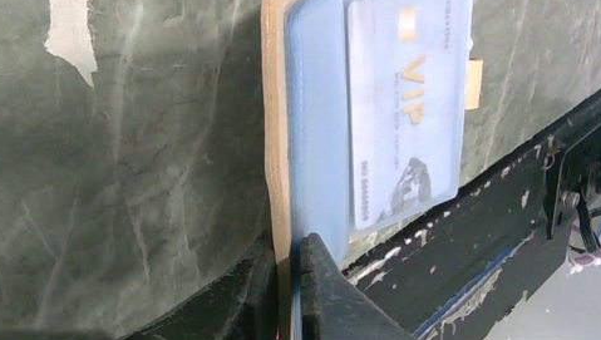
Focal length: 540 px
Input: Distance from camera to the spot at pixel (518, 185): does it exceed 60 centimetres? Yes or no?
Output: No.
